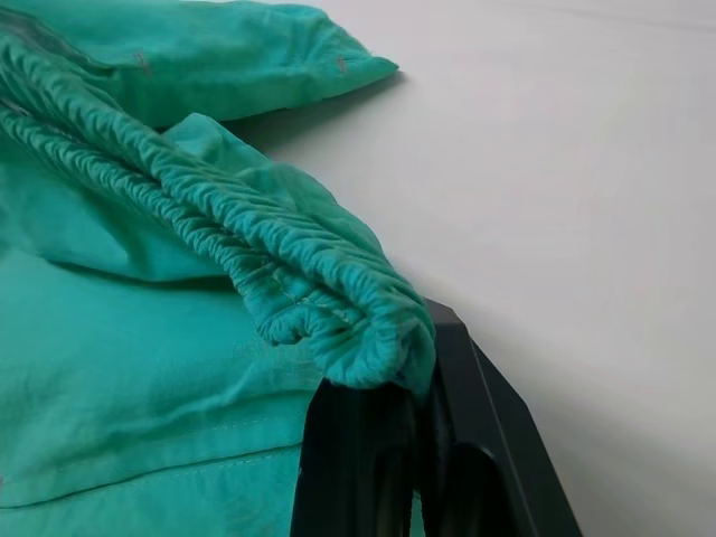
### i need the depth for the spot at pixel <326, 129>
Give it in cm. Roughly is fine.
23 cm

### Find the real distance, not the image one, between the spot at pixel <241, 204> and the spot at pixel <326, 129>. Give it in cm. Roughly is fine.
17 cm

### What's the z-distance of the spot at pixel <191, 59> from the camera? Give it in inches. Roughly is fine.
7 in

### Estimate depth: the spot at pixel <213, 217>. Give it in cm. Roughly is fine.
7 cm

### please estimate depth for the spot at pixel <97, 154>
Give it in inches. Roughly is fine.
3 in

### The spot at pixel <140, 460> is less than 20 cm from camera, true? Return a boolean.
true

